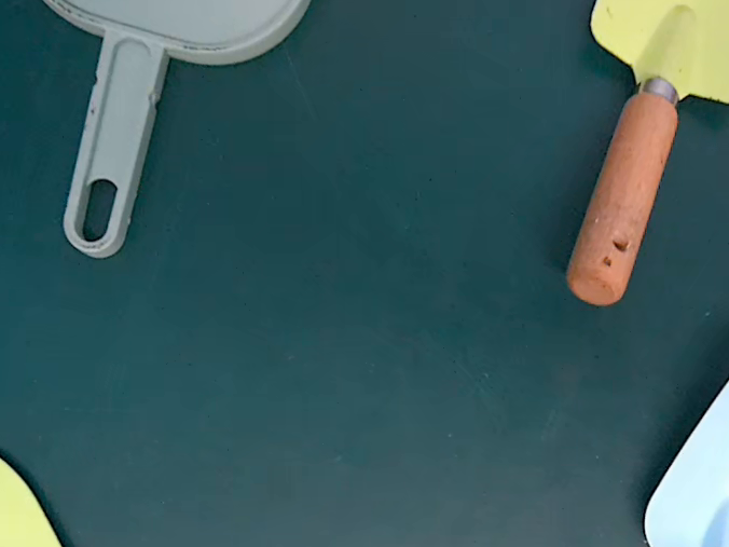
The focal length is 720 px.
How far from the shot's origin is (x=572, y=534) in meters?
0.271

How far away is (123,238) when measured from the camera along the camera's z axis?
1.016ft

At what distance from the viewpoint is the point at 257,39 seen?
312 mm

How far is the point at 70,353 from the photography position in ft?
1.003

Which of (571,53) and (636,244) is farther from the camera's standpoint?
(571,53)

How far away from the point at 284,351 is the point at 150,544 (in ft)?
0.285

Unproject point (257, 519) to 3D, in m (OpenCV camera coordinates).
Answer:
(-0.041, 0.092, 0.286)

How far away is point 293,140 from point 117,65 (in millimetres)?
69

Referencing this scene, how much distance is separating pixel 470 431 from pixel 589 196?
3.99 inches

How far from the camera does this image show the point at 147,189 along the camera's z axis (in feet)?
1.031

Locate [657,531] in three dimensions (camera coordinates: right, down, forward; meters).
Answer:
(0.114, 0.094, 0.258)

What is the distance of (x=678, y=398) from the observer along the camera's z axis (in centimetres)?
27.5

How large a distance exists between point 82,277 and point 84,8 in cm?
9.5

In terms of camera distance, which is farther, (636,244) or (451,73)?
(451,73)

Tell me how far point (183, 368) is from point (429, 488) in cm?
10.6

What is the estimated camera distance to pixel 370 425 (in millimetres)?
287

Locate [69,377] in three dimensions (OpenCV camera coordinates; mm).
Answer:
(-111, 41, 304)

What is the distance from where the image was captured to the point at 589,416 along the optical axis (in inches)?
10.96

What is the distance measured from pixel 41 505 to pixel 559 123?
0.811 feet

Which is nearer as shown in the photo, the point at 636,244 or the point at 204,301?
the point at 636,244

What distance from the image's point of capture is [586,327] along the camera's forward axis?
0.935 ft
